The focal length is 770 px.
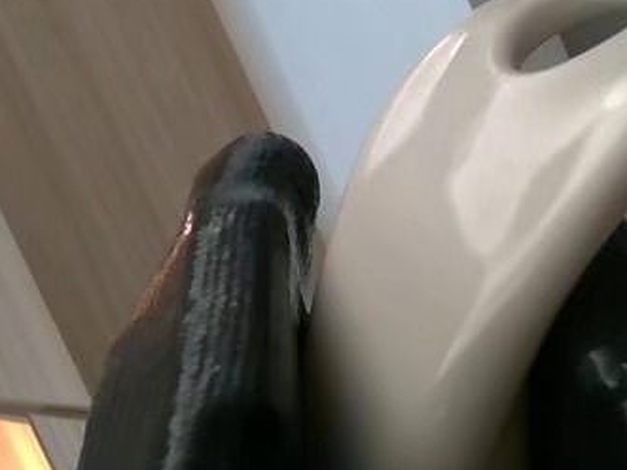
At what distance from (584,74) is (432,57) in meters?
0.015

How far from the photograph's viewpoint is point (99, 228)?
1009 mm

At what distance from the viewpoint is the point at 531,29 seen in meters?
0.072

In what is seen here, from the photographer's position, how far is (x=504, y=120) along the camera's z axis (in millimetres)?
64

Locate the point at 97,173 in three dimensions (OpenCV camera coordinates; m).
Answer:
(-0.291, -0.084, 1.019)

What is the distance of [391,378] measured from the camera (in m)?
0.062

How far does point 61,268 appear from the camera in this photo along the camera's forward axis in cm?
97.7

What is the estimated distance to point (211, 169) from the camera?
0.079 m

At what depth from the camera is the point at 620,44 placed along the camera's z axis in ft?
0.204

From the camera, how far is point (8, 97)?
3.169 ft

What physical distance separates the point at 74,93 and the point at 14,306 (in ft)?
1.020

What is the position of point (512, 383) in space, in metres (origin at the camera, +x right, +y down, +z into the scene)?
(0.015, 0.011, 0.060)

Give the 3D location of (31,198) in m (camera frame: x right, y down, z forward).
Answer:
(-0.362, -0.048, 0.969)

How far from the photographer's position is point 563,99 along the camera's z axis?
2.43 inches

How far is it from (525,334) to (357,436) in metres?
0.016

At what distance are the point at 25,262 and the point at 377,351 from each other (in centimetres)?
97.1
